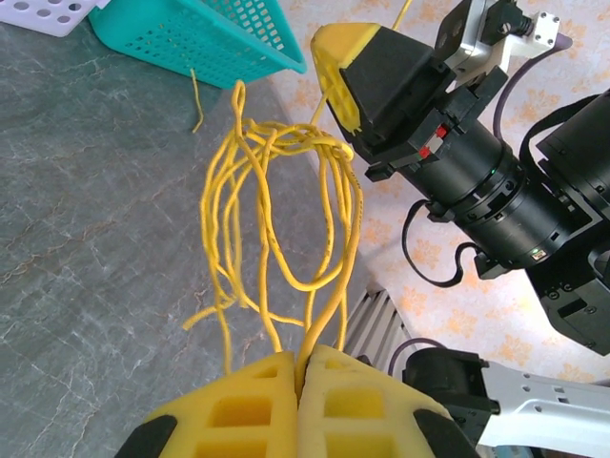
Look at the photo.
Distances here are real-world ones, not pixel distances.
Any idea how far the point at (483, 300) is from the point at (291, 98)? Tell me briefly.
That's roughly 49.7 centimeters.
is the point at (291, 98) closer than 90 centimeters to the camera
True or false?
true
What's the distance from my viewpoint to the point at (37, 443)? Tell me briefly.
Estimated at 18.5 centimeters.
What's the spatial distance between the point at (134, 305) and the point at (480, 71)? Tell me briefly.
Approximately 27.8 centimeters.
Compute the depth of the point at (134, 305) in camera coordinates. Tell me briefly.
The depth is 25.9 centimeters.
